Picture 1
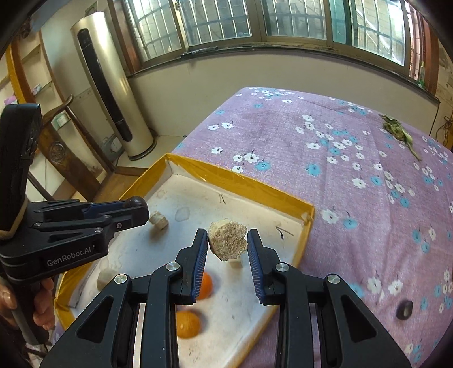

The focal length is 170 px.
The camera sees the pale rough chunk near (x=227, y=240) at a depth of one hundred eighteen millimetres.
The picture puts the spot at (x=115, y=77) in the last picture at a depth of one thousand ninety-eight millimetres.
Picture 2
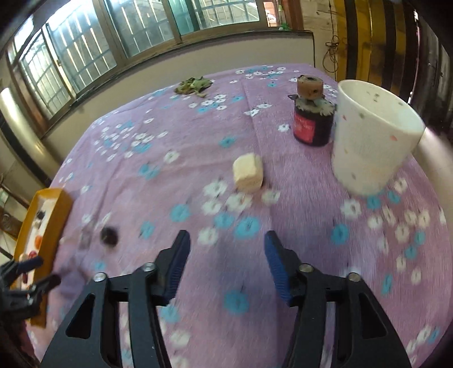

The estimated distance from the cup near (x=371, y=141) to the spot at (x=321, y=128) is ninety-six millimetres.
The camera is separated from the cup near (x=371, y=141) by ninety-nine millimetres.
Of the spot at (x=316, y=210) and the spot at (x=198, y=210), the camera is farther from the spot at (x=198, y=210).
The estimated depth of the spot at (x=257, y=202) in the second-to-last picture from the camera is two hundred twenty-two millimetres.
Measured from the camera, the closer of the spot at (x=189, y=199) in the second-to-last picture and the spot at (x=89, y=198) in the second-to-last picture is the spot at (x=189, y=199) in the second-to-last picture.
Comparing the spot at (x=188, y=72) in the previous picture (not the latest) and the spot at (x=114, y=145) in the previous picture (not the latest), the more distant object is the spot at (x=114, y=145) in the previous picture (not the latest).
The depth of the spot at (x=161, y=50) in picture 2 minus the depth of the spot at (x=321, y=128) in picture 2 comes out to seven hundred five millimetres.
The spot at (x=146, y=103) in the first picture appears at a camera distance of one thousand five hundred ninety-one millimetres.
